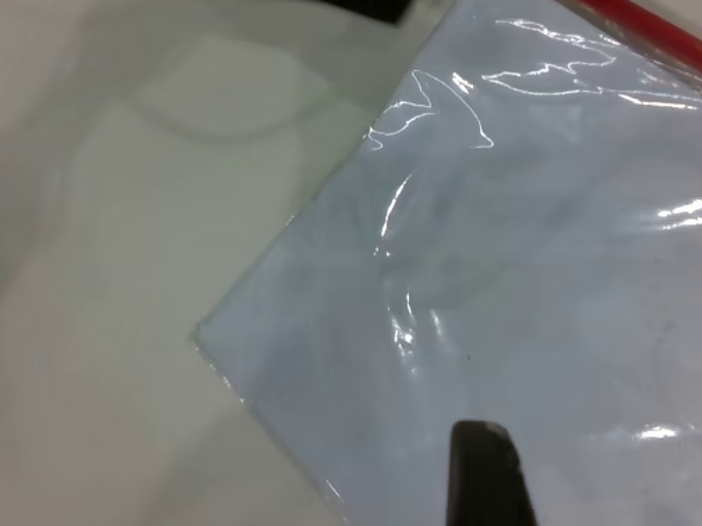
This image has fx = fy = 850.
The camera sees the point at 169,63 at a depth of 461 mm.
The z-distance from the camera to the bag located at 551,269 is 338 mm.
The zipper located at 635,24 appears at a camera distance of 357 mm.
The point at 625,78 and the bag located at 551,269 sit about 85 mm from each other.
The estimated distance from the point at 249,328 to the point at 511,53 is 169 mm.
